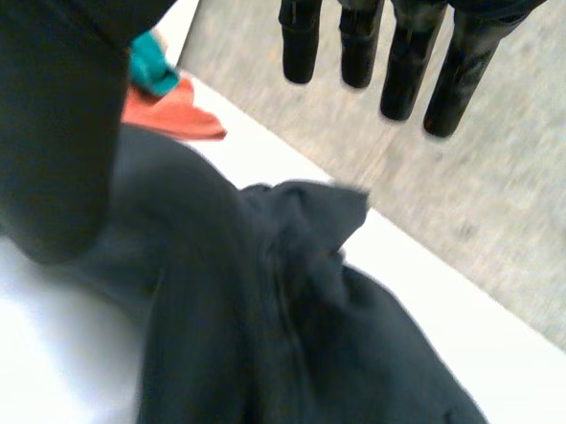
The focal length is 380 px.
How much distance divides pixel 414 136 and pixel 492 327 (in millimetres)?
339

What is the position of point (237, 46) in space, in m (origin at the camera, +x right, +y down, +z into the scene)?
(-0.103, -0.381, 0.866)

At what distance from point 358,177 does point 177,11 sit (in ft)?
1.88

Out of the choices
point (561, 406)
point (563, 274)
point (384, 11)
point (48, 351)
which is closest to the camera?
point (48, 351)

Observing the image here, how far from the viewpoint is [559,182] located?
22.23 inches

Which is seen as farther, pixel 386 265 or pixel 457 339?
pixel 386 265

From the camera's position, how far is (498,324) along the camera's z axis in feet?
1.84

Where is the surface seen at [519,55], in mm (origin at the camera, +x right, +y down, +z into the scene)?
(364, -240, 572)

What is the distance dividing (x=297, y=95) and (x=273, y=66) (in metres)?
0.09

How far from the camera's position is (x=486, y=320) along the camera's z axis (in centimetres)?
55.3

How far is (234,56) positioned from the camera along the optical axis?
0.88 metres

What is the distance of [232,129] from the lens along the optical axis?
722mm

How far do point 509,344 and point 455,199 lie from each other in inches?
9.62

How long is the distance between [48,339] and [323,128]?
639mm

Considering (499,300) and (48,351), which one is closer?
(48,351)

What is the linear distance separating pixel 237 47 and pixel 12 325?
783 mm

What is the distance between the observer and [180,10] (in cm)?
87.5

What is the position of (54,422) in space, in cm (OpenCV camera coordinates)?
(-11.9, 10.9, 19.5)

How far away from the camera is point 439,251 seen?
0.68 meters

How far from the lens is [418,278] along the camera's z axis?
1.833 feet

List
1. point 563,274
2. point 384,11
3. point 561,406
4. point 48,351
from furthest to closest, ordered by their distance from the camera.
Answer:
point 384,11 → point 563,274 → point 561,406 → point 48,351

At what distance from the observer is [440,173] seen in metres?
0.66
